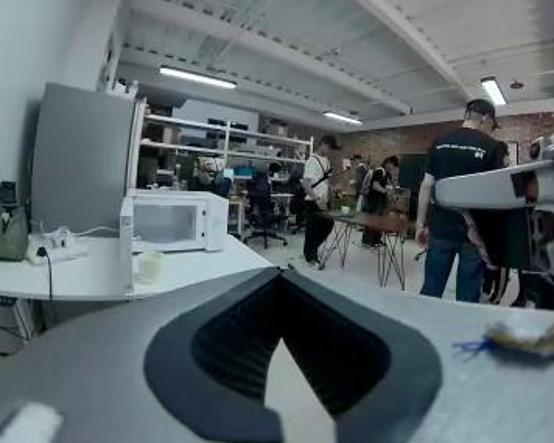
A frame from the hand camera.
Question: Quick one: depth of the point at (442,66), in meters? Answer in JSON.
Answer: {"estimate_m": 2.153}

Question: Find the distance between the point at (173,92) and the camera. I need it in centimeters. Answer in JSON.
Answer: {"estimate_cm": 387.5}

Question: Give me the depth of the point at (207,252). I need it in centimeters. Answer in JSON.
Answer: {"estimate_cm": 114.0}

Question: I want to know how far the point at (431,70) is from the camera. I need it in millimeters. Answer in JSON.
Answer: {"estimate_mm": 2607}

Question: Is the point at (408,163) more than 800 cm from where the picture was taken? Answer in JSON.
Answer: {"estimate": false}

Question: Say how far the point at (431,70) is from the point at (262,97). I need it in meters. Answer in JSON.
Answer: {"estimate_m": 3.435}

